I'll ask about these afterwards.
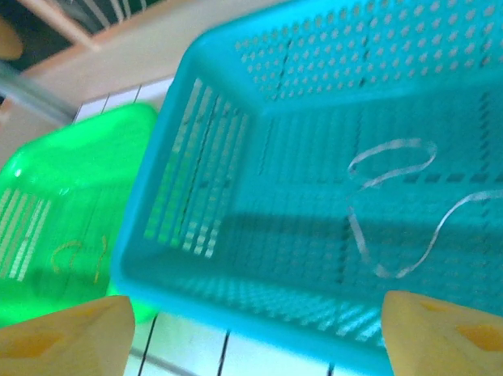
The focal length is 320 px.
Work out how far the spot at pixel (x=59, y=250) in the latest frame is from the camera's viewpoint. I'd estimate 49 cm.
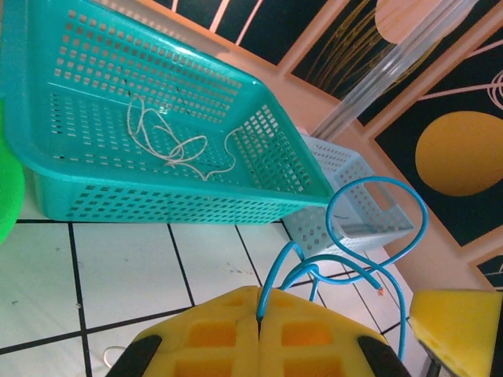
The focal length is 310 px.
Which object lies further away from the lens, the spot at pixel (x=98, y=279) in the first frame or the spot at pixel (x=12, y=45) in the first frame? Farther: the spot at pixel (x=12, y=45) in the first frame
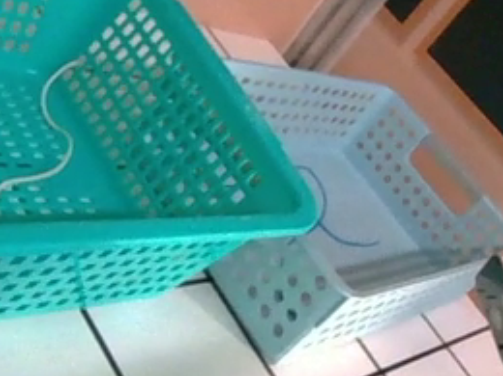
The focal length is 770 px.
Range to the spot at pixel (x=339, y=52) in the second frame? It's about 66 cm away.
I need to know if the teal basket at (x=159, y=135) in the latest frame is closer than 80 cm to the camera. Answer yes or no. Yes
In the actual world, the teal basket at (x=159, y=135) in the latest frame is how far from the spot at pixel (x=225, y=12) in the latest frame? Roughly 32 cm in a straight line.
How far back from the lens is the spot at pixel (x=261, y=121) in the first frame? Roughly 37 cm.
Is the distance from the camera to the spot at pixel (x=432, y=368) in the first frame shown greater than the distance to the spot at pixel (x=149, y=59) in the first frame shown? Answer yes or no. No
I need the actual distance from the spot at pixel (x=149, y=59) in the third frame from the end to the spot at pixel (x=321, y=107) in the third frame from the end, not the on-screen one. Roughly 31 cm.
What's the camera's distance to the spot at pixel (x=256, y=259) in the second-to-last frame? Maybe 40 cm.
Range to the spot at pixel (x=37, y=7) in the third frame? Roughly 52 cm from the viewpoint.
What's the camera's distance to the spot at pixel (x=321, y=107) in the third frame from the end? I'd say 34 cm.
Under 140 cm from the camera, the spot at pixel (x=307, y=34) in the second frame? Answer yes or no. Yes
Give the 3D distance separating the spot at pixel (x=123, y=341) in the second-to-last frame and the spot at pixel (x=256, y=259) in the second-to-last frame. Just about 19 cm.
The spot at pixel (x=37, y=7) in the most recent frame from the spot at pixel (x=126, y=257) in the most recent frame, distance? That's roughly 23 cm.
